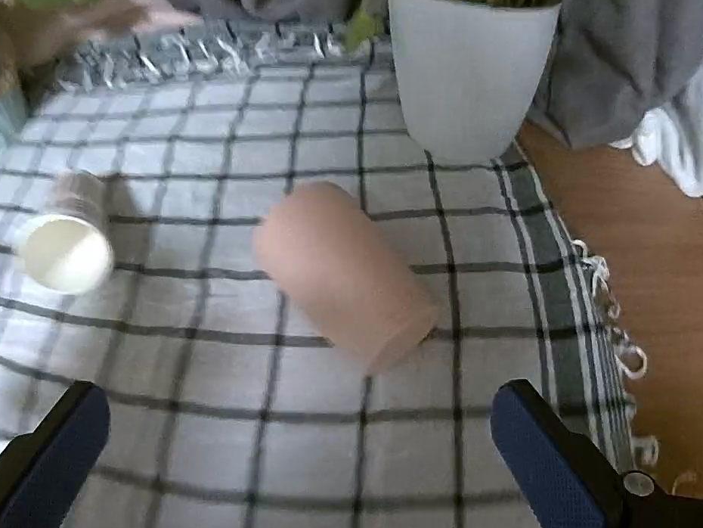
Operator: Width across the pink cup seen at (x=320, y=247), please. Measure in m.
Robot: 0.063
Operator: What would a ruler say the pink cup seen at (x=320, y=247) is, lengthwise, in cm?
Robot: 11.6
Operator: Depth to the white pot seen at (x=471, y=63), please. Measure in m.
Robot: 0.301
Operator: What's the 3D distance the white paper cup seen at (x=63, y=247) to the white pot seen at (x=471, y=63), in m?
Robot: 0.329
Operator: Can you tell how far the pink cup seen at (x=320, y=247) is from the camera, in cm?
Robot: 26.3
